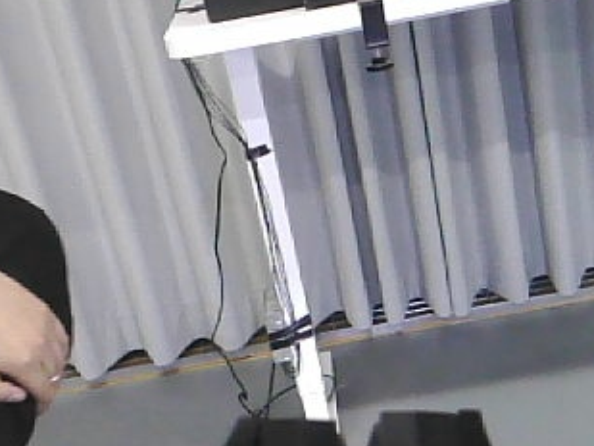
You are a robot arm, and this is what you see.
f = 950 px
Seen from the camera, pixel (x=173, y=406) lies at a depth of 77.4 in.
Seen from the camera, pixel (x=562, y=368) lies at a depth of 71.5 in.
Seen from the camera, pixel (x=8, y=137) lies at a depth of 75.2 in.
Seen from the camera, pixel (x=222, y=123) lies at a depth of 76.2 in.
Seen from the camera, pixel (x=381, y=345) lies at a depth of 80.6 in.
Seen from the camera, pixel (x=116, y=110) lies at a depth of 76.0 in.
